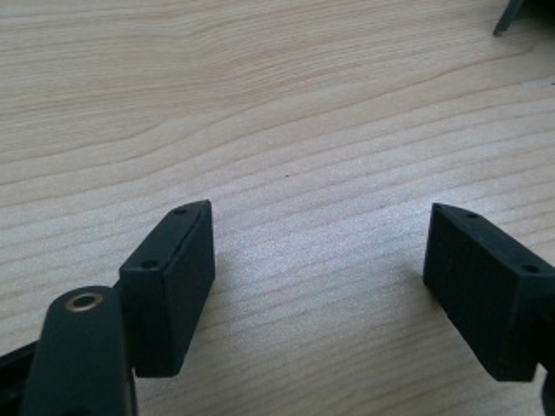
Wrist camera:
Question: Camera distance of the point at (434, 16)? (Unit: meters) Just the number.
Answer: 0.169

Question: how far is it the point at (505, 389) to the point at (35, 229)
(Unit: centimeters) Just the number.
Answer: 14.0

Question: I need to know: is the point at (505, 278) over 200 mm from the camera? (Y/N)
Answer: N

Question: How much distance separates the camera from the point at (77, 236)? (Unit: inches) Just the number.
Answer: 4.5

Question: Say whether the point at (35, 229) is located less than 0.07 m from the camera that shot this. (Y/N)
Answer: N

